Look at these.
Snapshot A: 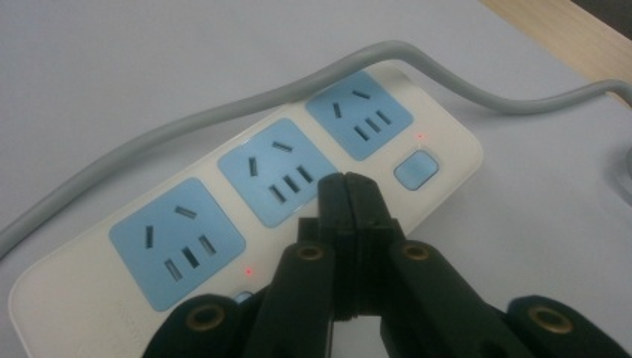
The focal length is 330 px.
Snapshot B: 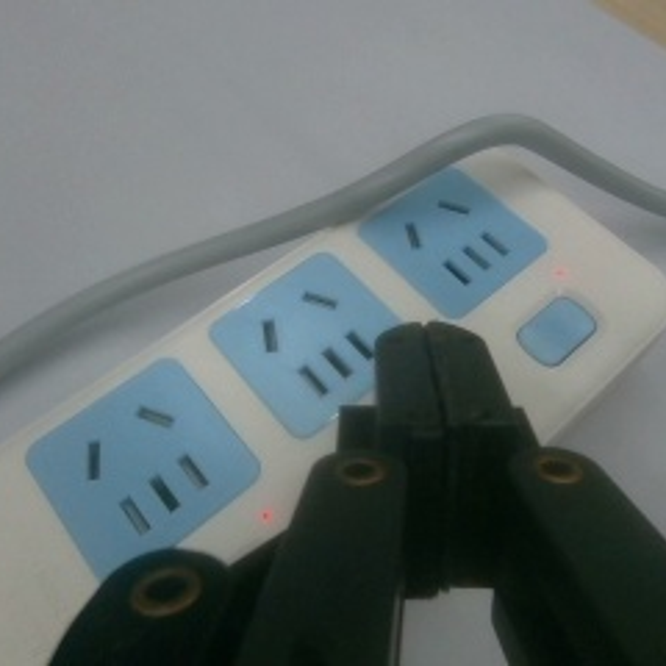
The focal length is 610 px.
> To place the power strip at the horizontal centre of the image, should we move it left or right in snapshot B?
right
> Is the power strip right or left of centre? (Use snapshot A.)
left
